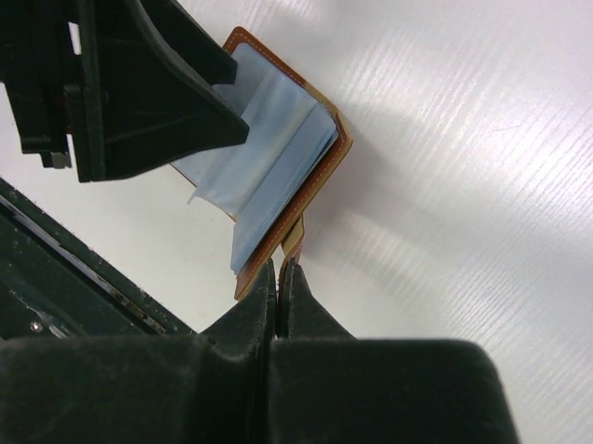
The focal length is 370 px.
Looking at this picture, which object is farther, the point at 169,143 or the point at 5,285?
the point at 5,285

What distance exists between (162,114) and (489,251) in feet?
0.61

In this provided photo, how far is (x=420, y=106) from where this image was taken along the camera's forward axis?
206 millimetres

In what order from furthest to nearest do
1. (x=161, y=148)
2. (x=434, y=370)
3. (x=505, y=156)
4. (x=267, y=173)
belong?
(x=267, y=173) → (x=505, y=156) → (x=161, y=148) → (x=434, y=370)

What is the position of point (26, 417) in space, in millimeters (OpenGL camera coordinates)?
(-22, -16, -30)

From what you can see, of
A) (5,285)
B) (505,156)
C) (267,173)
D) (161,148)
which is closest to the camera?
(161,148)

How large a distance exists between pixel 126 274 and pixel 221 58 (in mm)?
193

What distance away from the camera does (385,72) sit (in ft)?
0.69

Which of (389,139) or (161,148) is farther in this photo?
(389,139)

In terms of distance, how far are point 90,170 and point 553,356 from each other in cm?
25.8

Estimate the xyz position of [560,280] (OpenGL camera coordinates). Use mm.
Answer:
(146, -32, -198)

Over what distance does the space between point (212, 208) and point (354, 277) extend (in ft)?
0.37

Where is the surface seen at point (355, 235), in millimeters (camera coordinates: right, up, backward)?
(37, -8, -232)

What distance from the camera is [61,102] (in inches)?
5.40

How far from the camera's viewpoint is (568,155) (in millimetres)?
187

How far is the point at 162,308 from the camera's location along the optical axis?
0.30 m

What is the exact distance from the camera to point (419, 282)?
22.4cm

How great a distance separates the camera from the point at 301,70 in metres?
0.23

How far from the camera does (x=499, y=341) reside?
0.21m

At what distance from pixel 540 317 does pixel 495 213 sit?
65 mm

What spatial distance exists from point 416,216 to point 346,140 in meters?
0.08

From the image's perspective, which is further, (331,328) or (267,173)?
(267,173)

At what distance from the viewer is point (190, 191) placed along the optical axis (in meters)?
0.27
